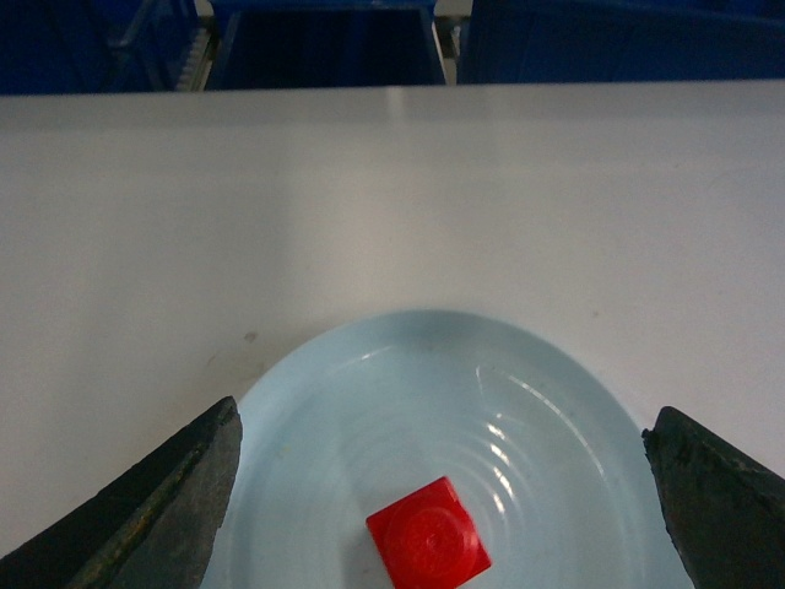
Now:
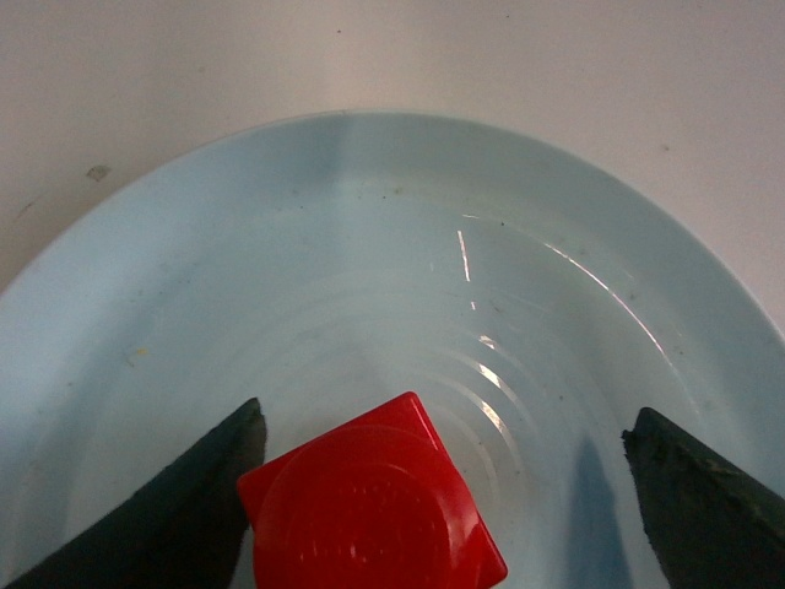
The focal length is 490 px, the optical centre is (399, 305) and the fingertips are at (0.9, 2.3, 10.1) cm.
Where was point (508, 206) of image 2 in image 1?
[496, 358]
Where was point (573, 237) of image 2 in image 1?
[535, 376]
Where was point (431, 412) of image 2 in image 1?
[453, 485]
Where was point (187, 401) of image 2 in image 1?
[312, 481]
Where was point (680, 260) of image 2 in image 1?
[597, 393]
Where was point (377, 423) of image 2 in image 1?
[430, 492]
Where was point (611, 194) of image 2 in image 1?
[556, 353]
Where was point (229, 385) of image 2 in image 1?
[336, 470]
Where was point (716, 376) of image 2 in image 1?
[619, 463]
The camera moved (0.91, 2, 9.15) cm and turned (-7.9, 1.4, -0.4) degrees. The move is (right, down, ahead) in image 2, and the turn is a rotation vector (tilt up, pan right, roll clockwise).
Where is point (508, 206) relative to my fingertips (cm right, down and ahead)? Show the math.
In image 1: (496, 358)
Lens distortion: small
Without the rotation = (496, 358) rotated by (7.9, -1.4, 0.4) degrees = (483, 291)
Parallax in y = 291 - 206 = 85 px
Pixels from centre = 291 - 305 = -14 px
Depth = (focal length * move down - pixels from centre * move ahead) / parallax = (490 * 2 - (-14) * 9.15) / 85 = (980 - (-128.1)) / 85 = 1108.1 / 85 = 13.0 cm
Right of the camera = (x - centre x) * depth / focal length = (508 - 399) * 13.0 / 490 = 2.9 cm
Down from the camera = (y - centre y) * depth / focal length = (206 - 305) * 13.0 / 490 = -2.6 cm
From the fingertips = (right, down, depth) - fingertips = (2.9, -2.6, 13.0) - (0.9, 2.3, 10.1) = (2.0, -4.9, 2.9) cm
Between the fingers? no
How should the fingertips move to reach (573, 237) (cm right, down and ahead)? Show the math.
In image 1: (535, 376)
Lens distortion: small
Without the rotation = (535, 376) rotated by (7.9, -1.4, 0.4) degrees = (521, 309)
Parallax in y = 309 - 237 = 72 px
Pixels from centre = 309 - 305 = 4 px
Depth = (focal length * move down - pixels from centre * move ahead) / parallax = (490 * 2 - 4 * 9.15) / 72 = (980 - 36.6) / 72 = 943.4 / 72 = 13.1 cm
Right of the camera = (x - centre x) * depth / focal length = (573 - 399) * 13.1 / 490 = 4.7 cm
Down from the camera = (y - centre y) * depth / focal length = (237 - 305) * 13.1 / 490 = -1.8 cm
From the fingertips = (right, down, depth) - fingertips = (4.7, -1.8, 13.1) - (0.9, 2.3, 10.1) = (3.8, -4.1, 3.0) cm
Between the fingers? no
